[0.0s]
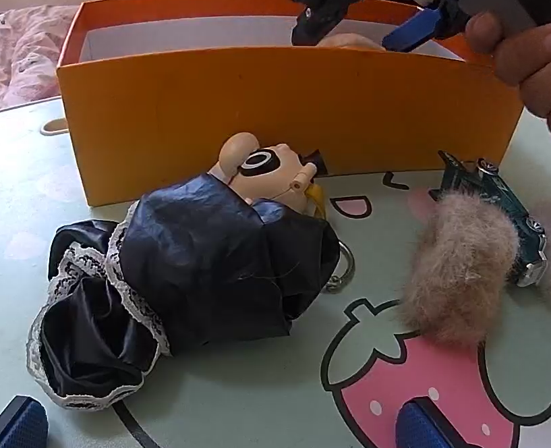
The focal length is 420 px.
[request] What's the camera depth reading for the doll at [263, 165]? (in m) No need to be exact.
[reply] About 0.14 m from the camera.
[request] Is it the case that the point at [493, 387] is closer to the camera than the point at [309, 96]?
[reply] Yep
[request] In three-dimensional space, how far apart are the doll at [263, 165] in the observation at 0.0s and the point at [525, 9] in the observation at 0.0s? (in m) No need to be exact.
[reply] Looks like 0.12 m.
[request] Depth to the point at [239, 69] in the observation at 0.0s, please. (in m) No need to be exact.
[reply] 0.15 m, roughly.
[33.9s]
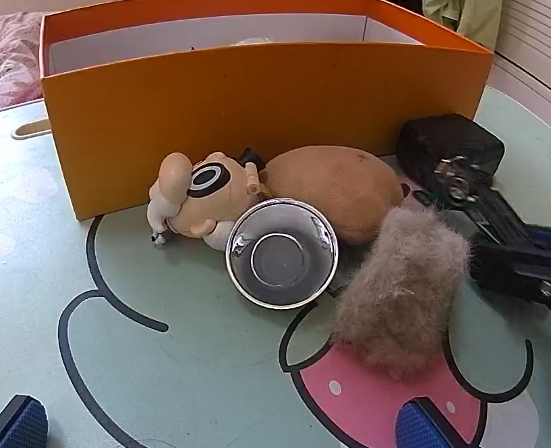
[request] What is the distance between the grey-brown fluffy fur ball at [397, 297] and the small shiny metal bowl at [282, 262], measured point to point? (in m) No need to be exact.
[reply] About 0.04 m apart.
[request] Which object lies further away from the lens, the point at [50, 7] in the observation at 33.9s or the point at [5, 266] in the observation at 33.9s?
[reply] Looks like the point at [50, 7] in the observation at 33.9s.
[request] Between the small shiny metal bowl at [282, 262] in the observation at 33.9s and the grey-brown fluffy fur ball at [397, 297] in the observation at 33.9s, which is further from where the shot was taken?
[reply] The small shiny metal bowl.
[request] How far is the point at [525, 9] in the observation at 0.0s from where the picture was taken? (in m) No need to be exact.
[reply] Depth: 0.12 m.
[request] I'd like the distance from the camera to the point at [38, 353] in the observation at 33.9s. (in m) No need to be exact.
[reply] About 0.11 m.
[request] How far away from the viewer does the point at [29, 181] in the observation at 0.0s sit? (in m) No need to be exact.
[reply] Roughly 0.18 m from the viewpoint.
